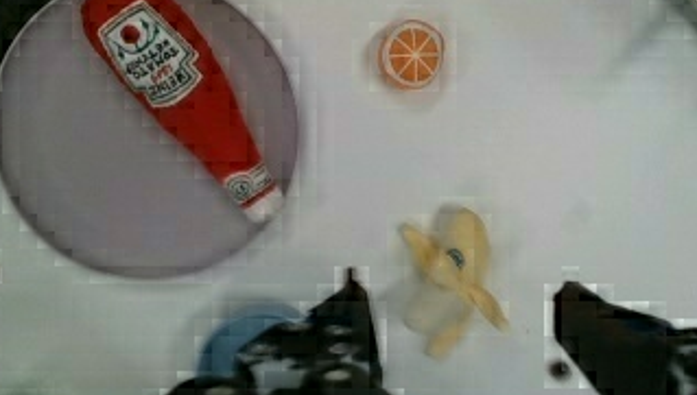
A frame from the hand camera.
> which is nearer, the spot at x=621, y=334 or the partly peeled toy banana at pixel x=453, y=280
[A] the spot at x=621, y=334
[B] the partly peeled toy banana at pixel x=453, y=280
A
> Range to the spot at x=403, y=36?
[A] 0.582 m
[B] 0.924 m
A
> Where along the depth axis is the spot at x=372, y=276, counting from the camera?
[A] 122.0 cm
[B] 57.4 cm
B
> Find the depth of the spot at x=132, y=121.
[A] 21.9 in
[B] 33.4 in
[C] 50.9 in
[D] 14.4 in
A
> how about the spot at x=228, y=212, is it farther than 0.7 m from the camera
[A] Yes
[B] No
B
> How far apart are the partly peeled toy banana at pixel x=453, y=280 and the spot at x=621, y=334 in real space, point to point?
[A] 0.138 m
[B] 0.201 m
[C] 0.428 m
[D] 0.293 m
C
